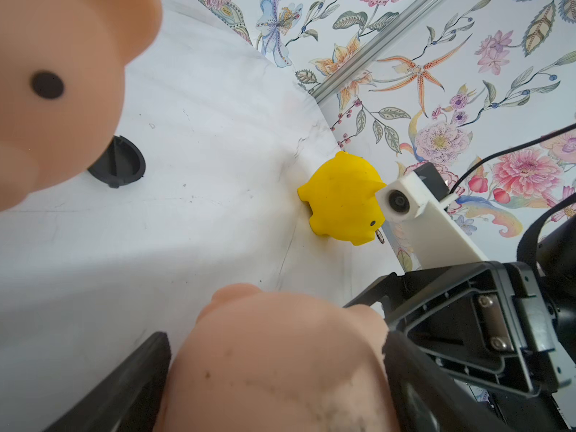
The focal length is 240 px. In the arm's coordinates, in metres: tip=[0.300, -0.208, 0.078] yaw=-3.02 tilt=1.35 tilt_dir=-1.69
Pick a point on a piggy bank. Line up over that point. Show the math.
Piggy bank: pixel (277, 364)
Spot straight below the gripper: (278, 347)
Error right in the picture ≈ -0.017 m
Error up in the picture ≈ -0.012 m
Picture right, in the arm's axes = (cos(yaw), sin(yaw)) = (cos(-3.02), sin(-3.02)) = (-0.993, -0.121)
Picture up, in the arm's axes = (-sin(yaw), cos(yaw)) = (0.121, -0.993)
Move = error right × picture right + error up × picture up = -0.017 × (-0.993, -0.121) + (-0.012) × (0.121, -0.993) = (0.015, 0.014) m
New position = tip + move = (0.300, -0.208) + (0.015, 0.014) = (0.315, -0.194) m
Distance to move = √(0.015² + 0.014²) = 0.021 m
Lined up already (within 0.02 m)? 0.021 ≥ 0.02, so no
